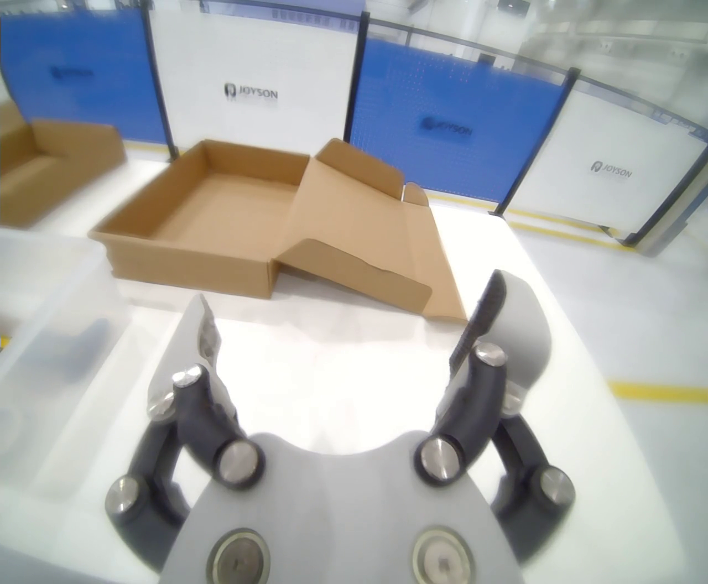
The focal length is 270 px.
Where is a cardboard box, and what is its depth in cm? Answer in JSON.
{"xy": [227, 213], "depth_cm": 45.6}
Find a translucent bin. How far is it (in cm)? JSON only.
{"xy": [62, 307], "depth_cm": 19.9}
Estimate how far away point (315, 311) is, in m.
0.34
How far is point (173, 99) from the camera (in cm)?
203.7
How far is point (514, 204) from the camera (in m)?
2.47
